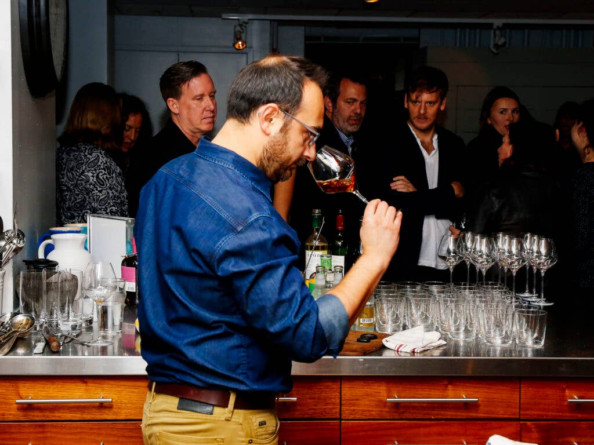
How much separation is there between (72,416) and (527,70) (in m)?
6.23

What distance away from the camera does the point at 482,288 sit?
2314 millimetres

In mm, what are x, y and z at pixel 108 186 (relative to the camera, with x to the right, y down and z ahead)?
(-868, -164, 3150)

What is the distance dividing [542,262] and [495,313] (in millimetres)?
541

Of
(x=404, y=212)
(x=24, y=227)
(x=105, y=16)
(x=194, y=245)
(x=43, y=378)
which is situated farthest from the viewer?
(x=105, y=16)

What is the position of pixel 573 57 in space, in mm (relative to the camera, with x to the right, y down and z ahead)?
(2845, -1695, 7020)

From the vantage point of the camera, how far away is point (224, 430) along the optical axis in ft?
4.49

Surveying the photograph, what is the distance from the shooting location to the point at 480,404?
2006 mm

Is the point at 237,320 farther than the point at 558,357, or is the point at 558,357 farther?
the point at 558,357

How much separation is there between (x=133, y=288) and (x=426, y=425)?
1.17m

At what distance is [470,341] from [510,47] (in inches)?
218

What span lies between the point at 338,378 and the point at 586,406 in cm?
74

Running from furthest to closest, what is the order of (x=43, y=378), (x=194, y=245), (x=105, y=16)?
1. (x=105, y=16)
2. (x=43, y=378)
3. (x=194, y=245)

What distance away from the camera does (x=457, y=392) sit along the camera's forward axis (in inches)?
78.7

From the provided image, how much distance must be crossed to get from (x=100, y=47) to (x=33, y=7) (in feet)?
10.5

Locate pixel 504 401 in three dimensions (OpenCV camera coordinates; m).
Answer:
(0.61, 0.53, 2.01)

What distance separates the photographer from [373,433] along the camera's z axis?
201cm

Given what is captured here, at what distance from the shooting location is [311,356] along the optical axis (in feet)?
4.09

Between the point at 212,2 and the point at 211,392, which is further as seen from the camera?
the point at 212,2

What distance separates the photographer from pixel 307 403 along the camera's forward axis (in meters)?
2.01

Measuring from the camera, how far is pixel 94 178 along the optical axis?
10.3 ft

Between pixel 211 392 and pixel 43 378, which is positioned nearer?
pixel 211 392

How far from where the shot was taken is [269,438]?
4.67ft
